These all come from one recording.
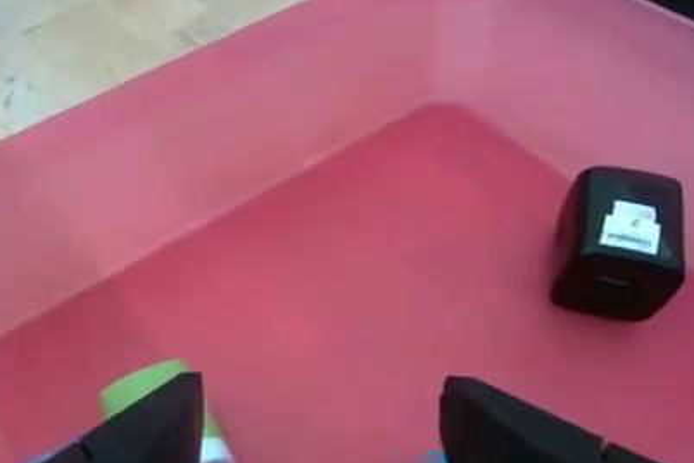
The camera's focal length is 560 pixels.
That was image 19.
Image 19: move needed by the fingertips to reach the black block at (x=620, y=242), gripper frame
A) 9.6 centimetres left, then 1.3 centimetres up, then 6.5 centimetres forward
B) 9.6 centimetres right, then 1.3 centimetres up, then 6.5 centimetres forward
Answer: B
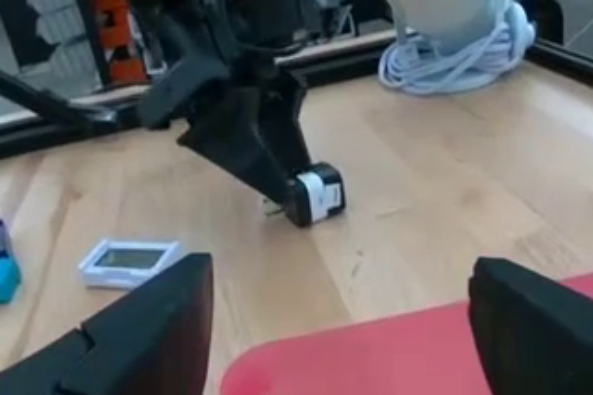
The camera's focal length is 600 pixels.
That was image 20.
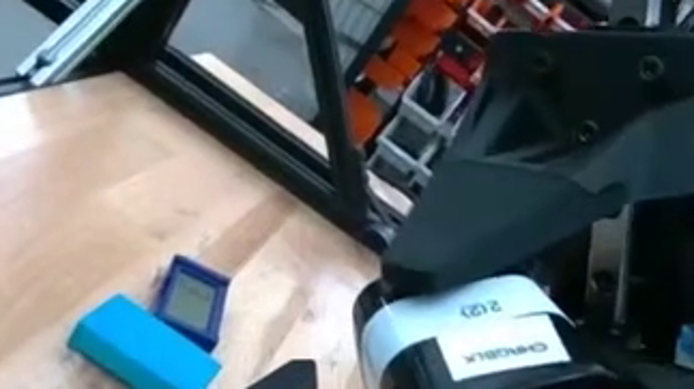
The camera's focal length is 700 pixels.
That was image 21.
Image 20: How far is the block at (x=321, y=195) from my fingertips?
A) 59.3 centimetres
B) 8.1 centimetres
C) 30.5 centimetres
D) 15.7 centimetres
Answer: C
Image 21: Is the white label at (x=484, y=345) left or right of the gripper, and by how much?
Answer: 0.2 centimetres right.
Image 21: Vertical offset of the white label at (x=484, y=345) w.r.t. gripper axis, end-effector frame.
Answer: 1.1 centimetres up.
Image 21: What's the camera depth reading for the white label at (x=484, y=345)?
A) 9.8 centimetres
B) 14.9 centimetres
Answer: A
